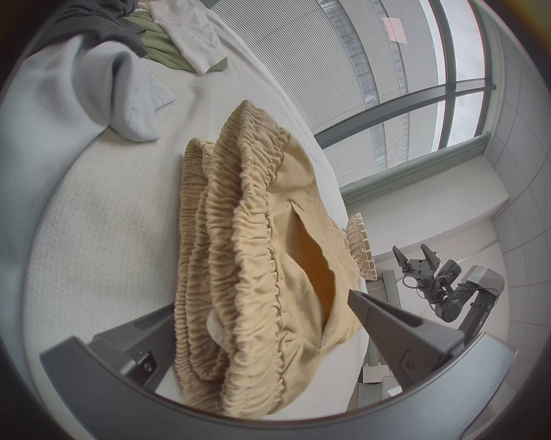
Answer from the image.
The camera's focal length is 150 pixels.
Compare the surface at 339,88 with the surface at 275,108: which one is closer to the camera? surface at 275,108
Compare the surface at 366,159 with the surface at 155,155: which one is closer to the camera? surface at 155,155
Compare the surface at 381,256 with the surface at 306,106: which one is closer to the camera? surface at 306,106
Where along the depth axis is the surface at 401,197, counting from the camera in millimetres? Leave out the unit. 1581
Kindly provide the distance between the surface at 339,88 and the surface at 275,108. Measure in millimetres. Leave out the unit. 1088
